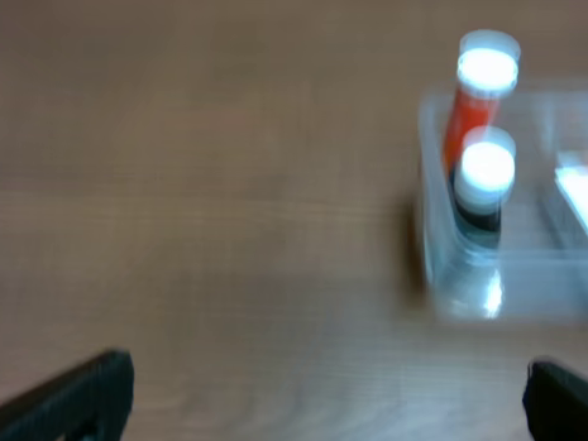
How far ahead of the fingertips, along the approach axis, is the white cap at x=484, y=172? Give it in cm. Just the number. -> 13.8
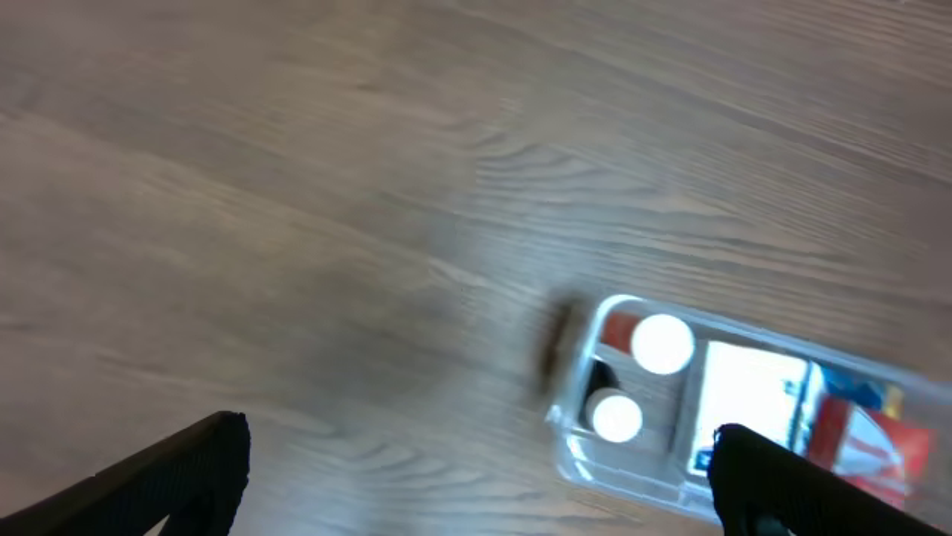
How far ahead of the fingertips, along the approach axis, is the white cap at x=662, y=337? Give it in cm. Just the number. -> 16.5
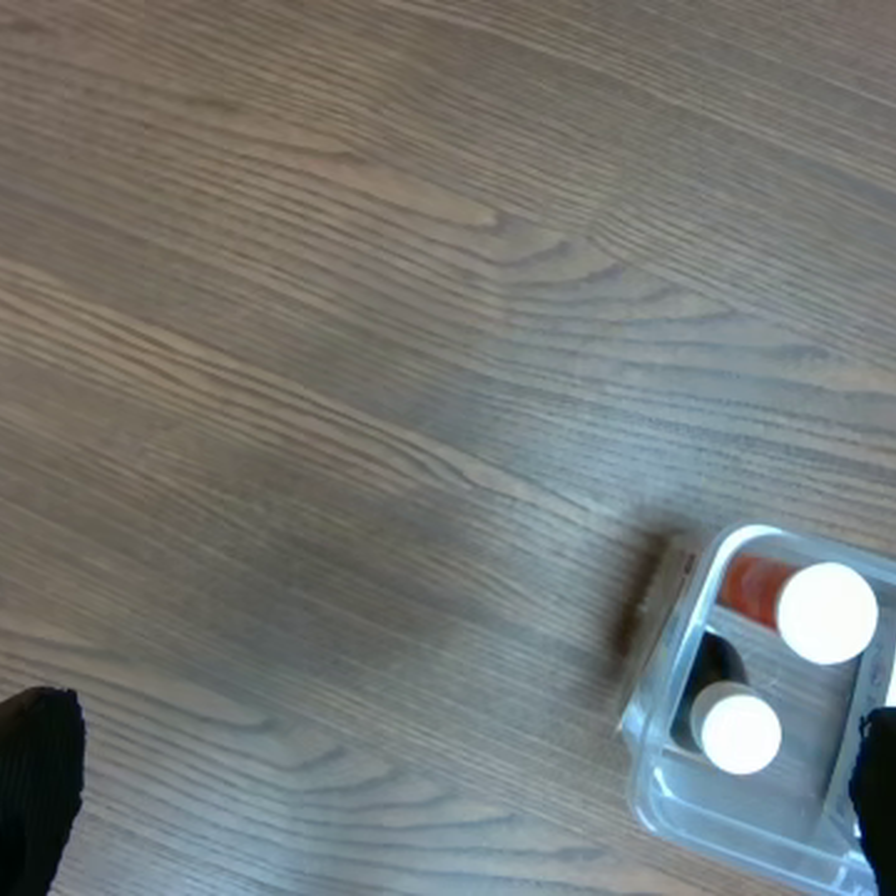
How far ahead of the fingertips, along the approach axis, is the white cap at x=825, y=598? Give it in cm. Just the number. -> 15.6
